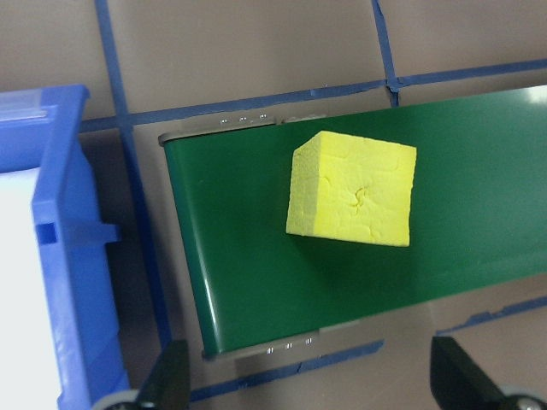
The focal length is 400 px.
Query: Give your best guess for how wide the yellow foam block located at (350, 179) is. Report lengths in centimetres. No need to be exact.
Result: ~8 cm.
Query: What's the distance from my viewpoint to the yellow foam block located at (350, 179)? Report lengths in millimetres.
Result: ~224 mm.
